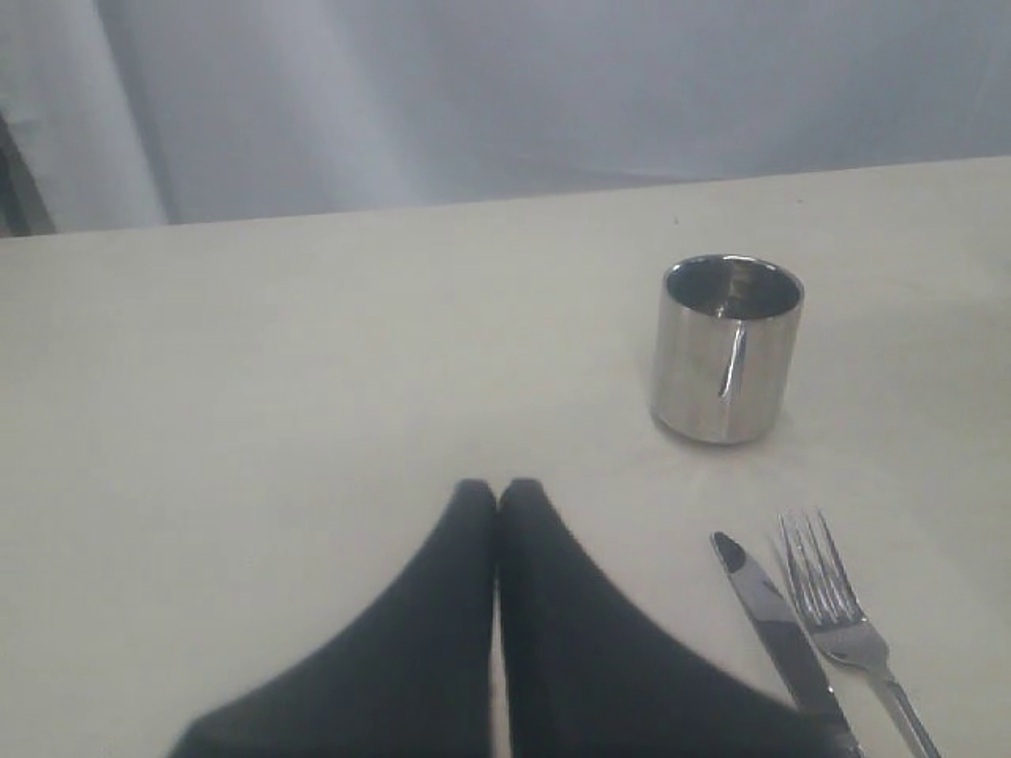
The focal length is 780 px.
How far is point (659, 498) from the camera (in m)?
0.374
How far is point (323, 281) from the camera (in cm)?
57.8
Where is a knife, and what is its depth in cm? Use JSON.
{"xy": [770, 615], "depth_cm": 31.3}
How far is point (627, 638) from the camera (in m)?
0.073
